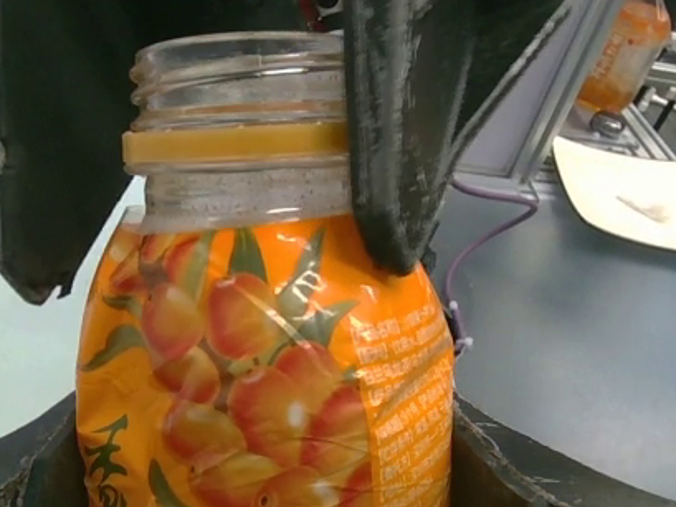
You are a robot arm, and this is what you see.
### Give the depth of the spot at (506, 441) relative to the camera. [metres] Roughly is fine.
About 0.11 metres

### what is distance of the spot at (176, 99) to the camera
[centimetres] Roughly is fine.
About 10 centimetres

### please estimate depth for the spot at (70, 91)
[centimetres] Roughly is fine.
About 13 centimetres

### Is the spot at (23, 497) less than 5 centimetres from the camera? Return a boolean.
False

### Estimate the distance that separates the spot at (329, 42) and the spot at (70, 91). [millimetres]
About 62 millimetres

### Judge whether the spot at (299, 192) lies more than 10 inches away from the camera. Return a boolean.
False

